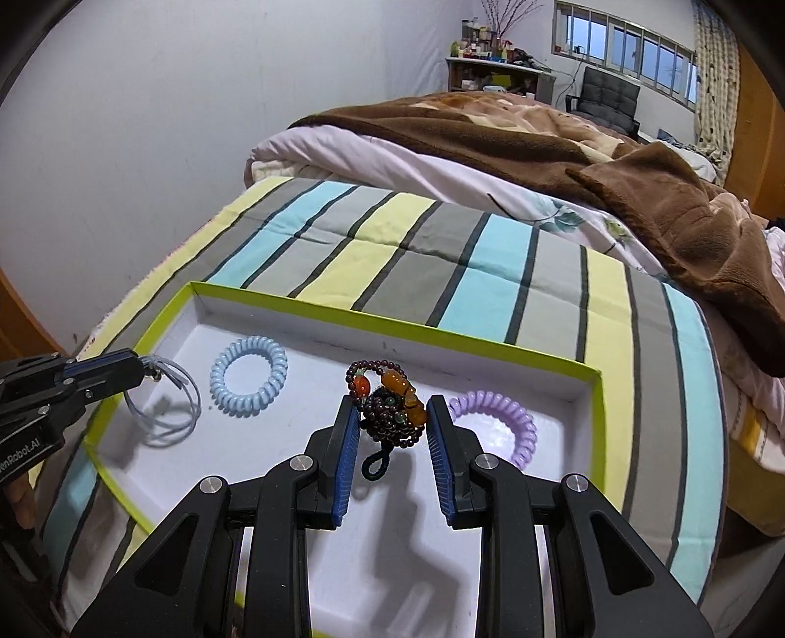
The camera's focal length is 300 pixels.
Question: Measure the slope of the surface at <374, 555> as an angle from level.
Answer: roughly 0°

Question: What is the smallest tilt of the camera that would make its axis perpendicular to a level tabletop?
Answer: roughly 40°

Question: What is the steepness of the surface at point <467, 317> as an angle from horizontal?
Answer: roughly 0°

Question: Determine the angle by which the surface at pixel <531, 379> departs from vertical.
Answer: roughly 17°

